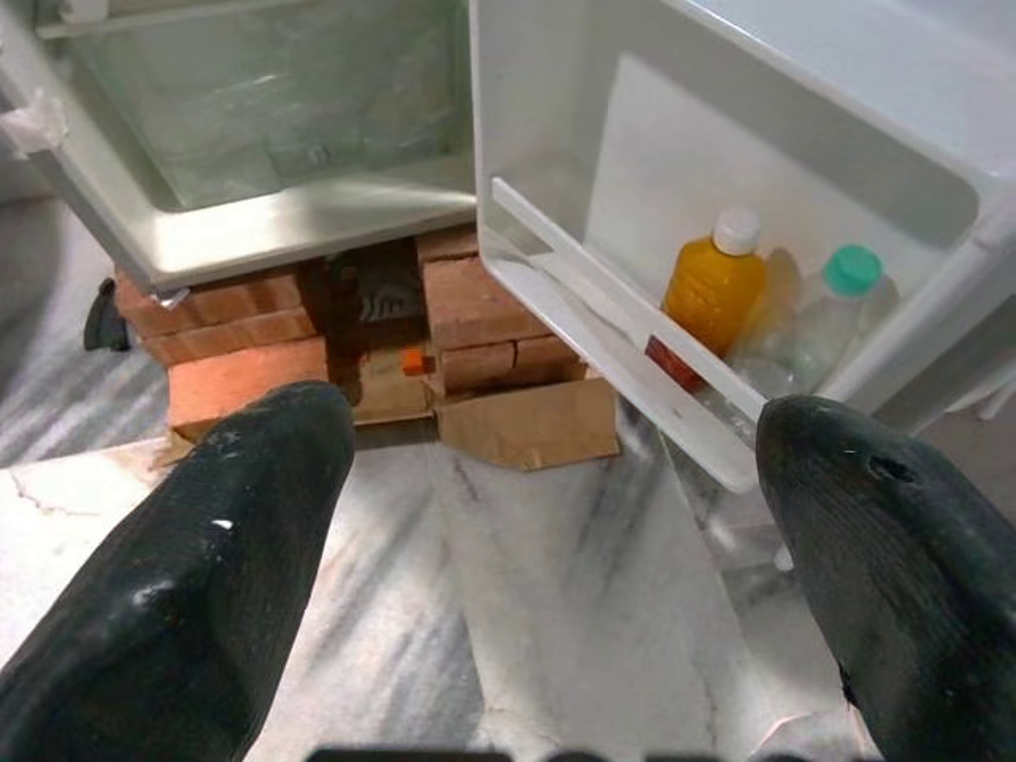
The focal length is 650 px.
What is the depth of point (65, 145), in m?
0.581
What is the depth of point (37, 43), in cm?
53.8
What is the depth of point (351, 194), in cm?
73.6
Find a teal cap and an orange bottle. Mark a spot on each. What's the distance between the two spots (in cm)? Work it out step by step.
Teal cap: pixel (851, 273), depth ≈ 37.3 cm
Orange bottle: pixel (718, 281), depth ≈ 44.3 cm
Offset across the image ≈ 5.6 cm
Depth offset = 44.3 - 37.3 = 7.0 cm
Total distance = √(offset across the image² + depth offset²) = √(5.6² + 7.0²) = 9.0 cm
